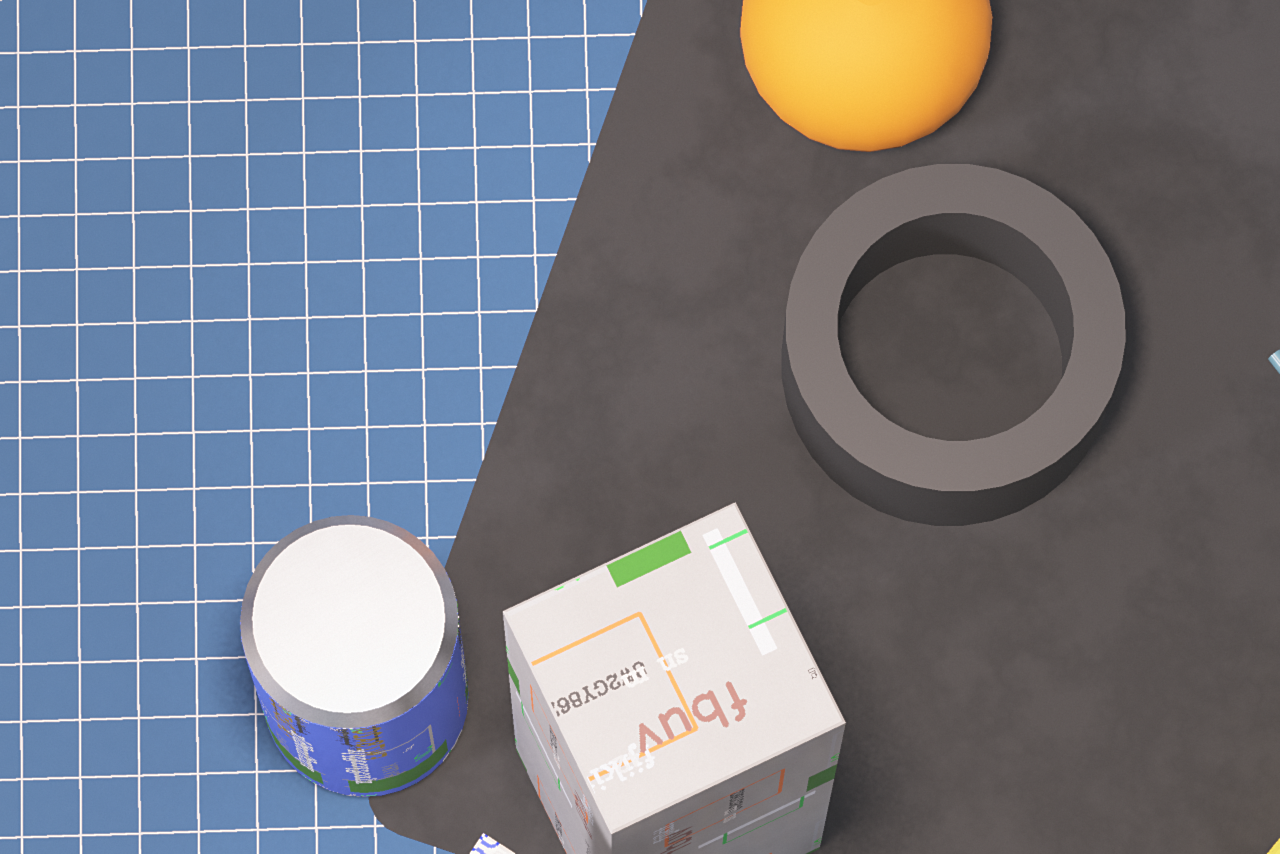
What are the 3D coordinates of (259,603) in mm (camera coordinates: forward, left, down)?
(1642, 115, 53)

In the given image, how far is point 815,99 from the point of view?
1.75 meters

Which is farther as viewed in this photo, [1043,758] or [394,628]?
[1043,758]

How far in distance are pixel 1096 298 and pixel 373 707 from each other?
0.28 m

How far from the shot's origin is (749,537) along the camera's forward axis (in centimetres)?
155.8

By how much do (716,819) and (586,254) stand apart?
0.872ft

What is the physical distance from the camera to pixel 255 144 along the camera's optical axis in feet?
5.92

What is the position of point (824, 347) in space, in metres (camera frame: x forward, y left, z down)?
(1.739, -0.059, -0.025)

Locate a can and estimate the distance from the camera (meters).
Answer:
(356, 654), 1.638 meters

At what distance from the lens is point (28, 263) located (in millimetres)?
1795

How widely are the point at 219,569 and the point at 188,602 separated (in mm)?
15

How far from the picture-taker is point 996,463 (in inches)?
68.10

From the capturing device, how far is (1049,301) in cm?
178.0

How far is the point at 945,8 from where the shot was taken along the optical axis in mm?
1745

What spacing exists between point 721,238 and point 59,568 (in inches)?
9.58

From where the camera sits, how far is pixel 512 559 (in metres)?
1.77
